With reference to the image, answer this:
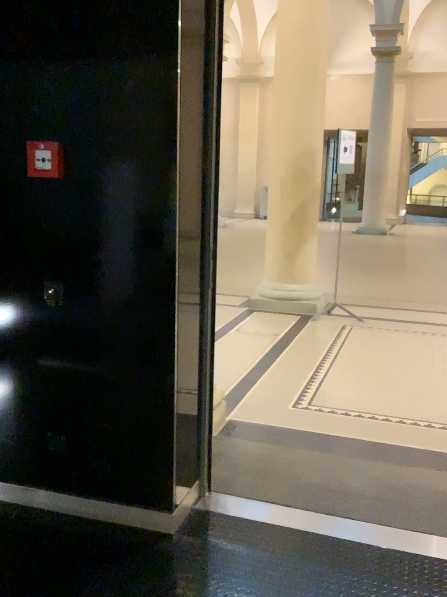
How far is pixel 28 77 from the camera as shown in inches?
96.8

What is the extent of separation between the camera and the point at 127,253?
249 cm

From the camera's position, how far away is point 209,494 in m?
2.94

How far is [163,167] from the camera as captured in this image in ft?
7.76

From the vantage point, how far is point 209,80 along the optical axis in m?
2.59

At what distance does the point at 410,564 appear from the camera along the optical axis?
2461 mm

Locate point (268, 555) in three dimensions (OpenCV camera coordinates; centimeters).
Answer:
(17, 98, 250)

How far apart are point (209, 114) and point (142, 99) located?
0.36 m

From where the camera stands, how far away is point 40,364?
267 centimetres

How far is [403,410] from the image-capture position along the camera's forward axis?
13.2 ft

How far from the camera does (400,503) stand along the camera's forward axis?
9.57 feet

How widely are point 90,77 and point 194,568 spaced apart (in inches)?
72.3

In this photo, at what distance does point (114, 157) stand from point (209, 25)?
2.08ft

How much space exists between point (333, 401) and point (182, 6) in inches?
105

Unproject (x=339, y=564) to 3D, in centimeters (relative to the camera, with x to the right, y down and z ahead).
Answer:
(43, 99, 245)

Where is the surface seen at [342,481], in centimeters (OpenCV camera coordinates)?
(56, 86, 311)

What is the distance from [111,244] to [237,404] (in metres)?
1.86
